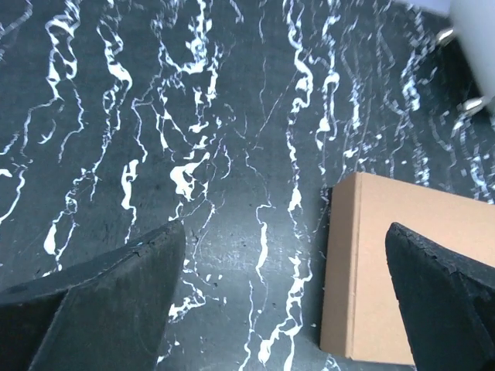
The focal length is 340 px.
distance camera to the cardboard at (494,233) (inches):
15.2
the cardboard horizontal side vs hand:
right
